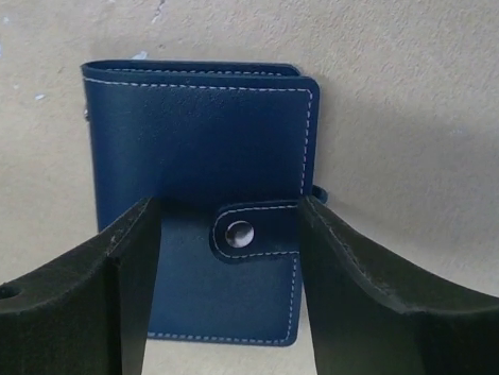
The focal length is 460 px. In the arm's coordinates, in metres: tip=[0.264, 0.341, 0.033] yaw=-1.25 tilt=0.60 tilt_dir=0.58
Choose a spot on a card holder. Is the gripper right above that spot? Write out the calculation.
Card holder: pixel (203, 126)
Where the gripper would land: (228, 204)
Error right in the image ~ -0.009 m
Error up in the image ~ 0.025 m
Image right, in the arm's axes = (cos(yaw), sin(yaw)) = (cos(-1.25), sin(-1.25)) = (0.315, -0.949)
Image up, in the arm's axes = (-sin(yaw), cos(yaw)) = (0.949, 0.315)
Move = error right * image right + error up * image up = -0.009 * (0.315, -0.949) + 0.025 * (0.949, 0.315) = (0.021, 0.016) m
New position = tip + move = (0.264, 0.341) + (0.021, 0.016) = (0.285, 0.357) m
Length of the move = sqrt(0.021**2 + 0.016**2) = 0.026 m
Lined up (within 0.02 m)? 0.026 >= 0.02, so no
